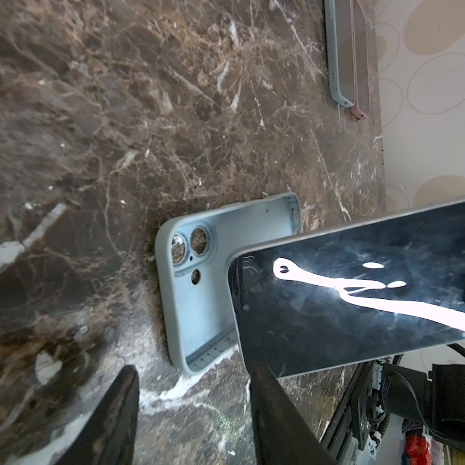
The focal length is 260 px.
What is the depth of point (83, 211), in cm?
10.1
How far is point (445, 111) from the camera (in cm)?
52.2
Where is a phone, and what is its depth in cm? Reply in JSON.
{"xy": [354, 293], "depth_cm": 13.0}
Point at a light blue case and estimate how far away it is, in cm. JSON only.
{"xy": [240, 225], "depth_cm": 17.2}
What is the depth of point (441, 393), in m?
0.329
